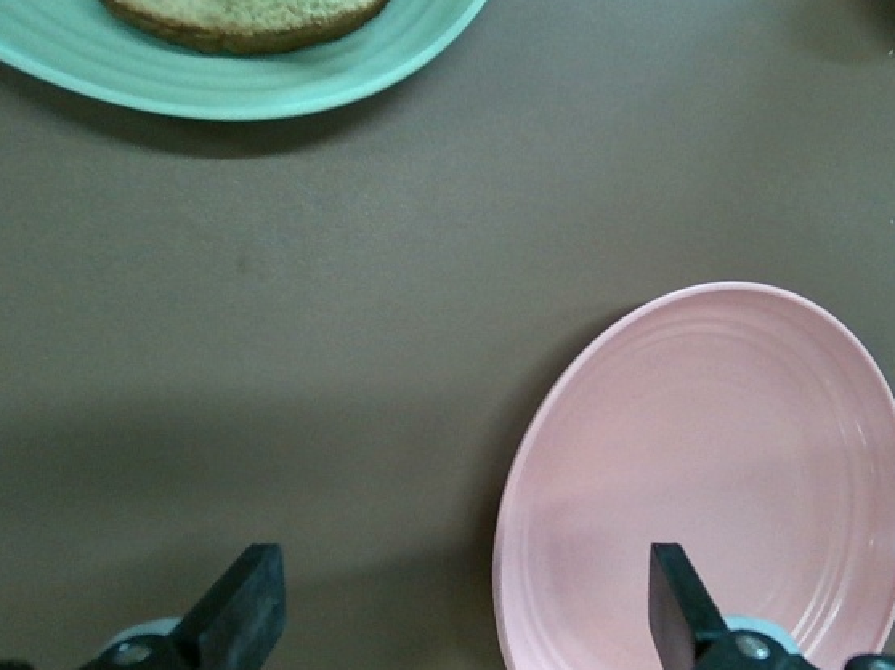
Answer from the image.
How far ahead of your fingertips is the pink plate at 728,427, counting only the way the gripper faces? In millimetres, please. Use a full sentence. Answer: The gripper's remaining advance to be level with the pink plate at 728,427 is 102 mm.
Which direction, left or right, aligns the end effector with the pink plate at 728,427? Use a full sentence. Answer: Compared with the jaws, the pink plate at 728,427 is off to the right.
